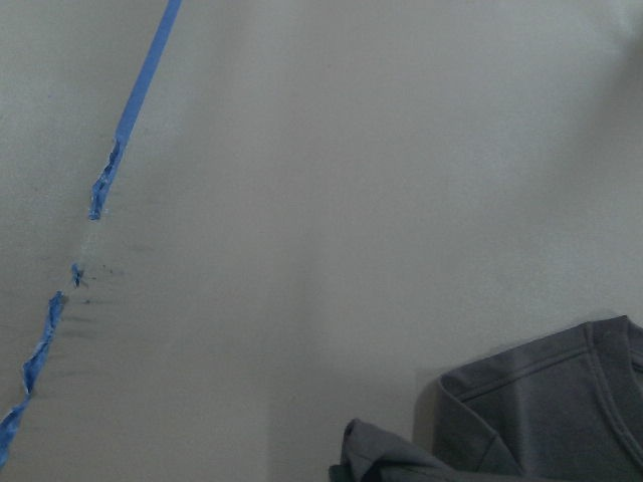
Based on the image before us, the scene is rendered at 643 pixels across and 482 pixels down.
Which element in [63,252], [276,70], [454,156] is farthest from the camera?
[276,70]

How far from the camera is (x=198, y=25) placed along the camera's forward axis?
33.5cm

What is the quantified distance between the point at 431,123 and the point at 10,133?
0.270 m

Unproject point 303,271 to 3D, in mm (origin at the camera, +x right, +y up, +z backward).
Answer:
(-10, -16, -266)

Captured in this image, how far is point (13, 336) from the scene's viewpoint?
24.5 centimetres

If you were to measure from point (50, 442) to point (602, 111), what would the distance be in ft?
1.264

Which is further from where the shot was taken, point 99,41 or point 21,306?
point 99,41

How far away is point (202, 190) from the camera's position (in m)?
0.284

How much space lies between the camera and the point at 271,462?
0.227 meters

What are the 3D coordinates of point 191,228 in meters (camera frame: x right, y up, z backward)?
(-0.076, 0.009, -0.273)

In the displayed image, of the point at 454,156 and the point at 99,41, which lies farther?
the point at 99,41

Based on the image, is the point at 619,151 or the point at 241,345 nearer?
the point at 241,345

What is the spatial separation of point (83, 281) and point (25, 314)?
0.033 m

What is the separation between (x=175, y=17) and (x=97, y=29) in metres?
0.055

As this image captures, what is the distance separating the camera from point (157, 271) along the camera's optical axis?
0.262 m

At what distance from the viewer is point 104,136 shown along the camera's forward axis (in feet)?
0.970

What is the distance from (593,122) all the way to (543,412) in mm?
198

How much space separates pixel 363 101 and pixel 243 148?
8.7 centimetres

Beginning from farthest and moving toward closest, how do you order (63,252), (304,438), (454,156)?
(454,156)
(63,252)
(304,438)

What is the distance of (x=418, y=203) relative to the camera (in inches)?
11.27

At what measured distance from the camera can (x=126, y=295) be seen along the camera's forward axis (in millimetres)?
256

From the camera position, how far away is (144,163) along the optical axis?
0.289m

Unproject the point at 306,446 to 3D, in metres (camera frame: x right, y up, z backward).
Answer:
(-0.007, -0.100, -0.230)
